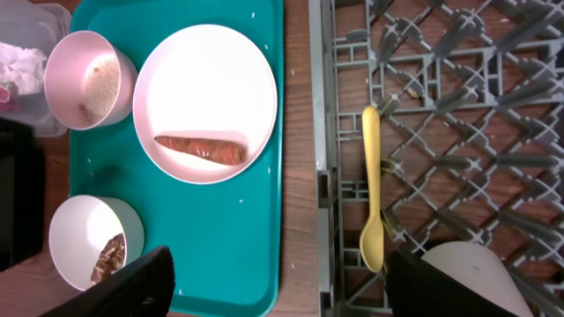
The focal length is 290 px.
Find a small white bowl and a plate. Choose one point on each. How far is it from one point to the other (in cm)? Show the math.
Small white bowl: pixel (92, 218), depth ≈ 38.1 cm
Plate: pixel (204, 97), depth ≈ 35.2 cm
Difference across the image ≈ 22.3 cm
Depth difference = 38.1 - 35.2 = 2.9 cm
Total distance = √(difference across the image² + depth difference²) = √(22.3² + 2.9²) = 22.5 cm
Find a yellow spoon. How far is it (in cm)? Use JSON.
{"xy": [373, 232], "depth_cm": 26.7}
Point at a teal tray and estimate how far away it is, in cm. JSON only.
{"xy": [214, 221], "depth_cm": 35.5}
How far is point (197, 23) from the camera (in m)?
0.355
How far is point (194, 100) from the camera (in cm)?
35.6
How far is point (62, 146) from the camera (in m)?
0.417
